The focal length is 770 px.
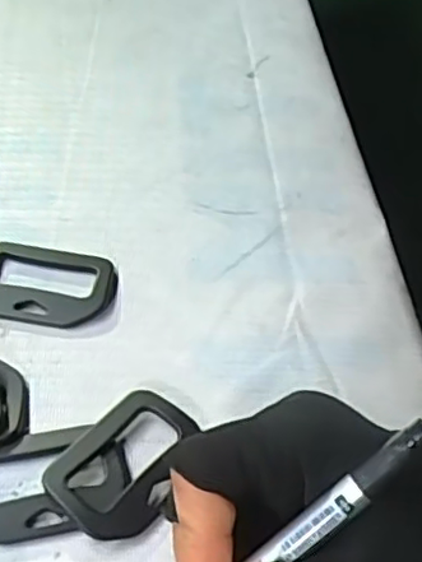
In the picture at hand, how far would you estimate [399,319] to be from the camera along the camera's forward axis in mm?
353

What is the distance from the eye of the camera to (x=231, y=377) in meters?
0.321

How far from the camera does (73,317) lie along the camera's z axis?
0.331 meters

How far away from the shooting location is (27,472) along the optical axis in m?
0.284

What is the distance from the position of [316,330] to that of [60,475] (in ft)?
0.427

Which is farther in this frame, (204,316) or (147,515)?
(204,316)

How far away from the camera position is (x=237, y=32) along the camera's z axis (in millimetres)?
490

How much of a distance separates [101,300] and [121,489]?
0.093 m

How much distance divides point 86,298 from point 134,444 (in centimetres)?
7.2

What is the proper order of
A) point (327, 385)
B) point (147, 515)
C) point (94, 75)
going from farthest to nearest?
point (94, 75)
point (327, 385)
point (147, 515)

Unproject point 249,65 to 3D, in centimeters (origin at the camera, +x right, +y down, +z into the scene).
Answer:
(2.2, -12.7, 46.7)

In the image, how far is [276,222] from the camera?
38.5 cm

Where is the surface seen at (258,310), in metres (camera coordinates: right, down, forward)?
(0.021, 0.013, 0.346)

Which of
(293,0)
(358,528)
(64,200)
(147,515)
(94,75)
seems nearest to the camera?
(358,528)

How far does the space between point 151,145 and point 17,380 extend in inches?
6.28

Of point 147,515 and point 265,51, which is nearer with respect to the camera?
point 147,515

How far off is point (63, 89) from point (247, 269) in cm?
15.7

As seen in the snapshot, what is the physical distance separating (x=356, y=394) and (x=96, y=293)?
12.1 cm

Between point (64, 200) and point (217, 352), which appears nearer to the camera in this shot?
point (217, 352)

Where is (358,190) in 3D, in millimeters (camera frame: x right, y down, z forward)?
(76, -46, 405)

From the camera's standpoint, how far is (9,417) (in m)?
0.295

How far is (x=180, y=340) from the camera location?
1.092ft

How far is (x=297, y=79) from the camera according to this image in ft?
1.516
